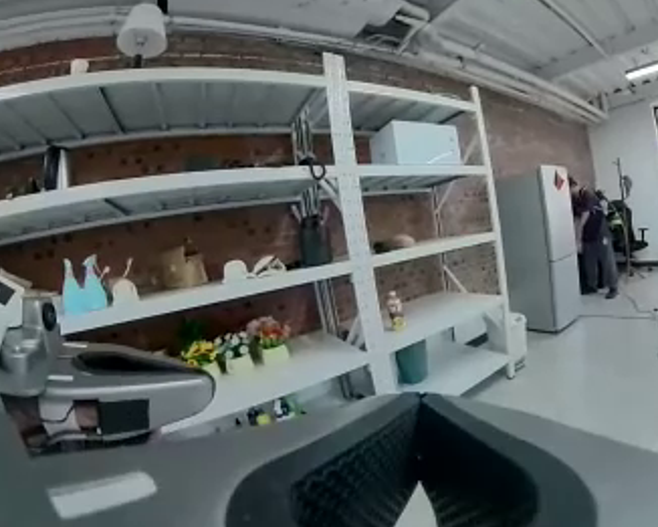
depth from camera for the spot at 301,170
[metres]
I'd estimate 1.195 m.
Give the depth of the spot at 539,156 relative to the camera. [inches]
It's roughly 112.7 in from the lens.
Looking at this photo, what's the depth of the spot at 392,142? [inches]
I'd say 56.9 in.
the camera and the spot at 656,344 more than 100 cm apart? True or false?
True
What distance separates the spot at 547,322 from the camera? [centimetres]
That's 206.9 cm.
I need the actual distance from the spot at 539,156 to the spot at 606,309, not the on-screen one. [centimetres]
Around 193.6 cm, point to point.
